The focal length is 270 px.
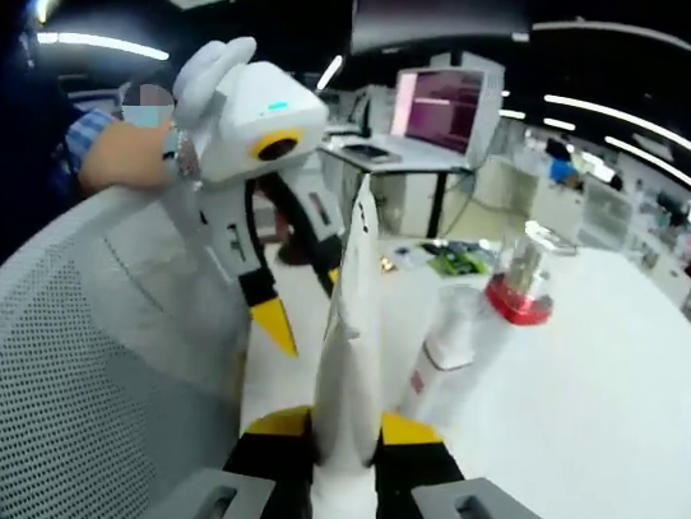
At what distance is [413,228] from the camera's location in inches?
83.88

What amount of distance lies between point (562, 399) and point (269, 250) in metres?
0.461

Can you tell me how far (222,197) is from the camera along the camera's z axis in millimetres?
159

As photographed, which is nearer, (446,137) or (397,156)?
(397,156)

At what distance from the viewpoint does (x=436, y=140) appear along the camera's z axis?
24.10 inches

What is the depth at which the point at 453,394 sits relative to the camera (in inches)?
6.77

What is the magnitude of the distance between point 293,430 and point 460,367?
4.39 inches

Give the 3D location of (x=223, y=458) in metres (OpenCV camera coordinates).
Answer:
(-0.098, 0.153, 0.154)

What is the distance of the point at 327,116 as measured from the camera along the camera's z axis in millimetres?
131

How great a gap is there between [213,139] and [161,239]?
0.553 feet

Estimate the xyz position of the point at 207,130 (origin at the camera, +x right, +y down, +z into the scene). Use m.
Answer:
(-0.071, -0.068, 0.116)

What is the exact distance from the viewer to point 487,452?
0.514 feet

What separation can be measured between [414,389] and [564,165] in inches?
118.80

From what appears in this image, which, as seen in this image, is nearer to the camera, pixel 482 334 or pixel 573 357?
pixel 482 334

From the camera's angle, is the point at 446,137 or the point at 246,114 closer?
the point at 246,114

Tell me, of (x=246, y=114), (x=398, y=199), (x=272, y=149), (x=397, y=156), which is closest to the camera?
(x=246, y=114)

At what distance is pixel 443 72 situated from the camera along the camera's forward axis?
54.1cm

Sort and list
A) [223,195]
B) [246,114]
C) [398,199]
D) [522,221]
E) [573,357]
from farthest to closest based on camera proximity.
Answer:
[522,221] → [398,199] → [573,357] → [223,195] → [246,114]

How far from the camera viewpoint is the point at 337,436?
0.218 ft

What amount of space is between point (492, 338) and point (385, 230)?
6.987 feet

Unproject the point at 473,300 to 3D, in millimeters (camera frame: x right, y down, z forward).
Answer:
(73, 22, 141)

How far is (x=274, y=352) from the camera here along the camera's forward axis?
25.1 centimetres

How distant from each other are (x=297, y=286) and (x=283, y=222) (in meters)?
0.159
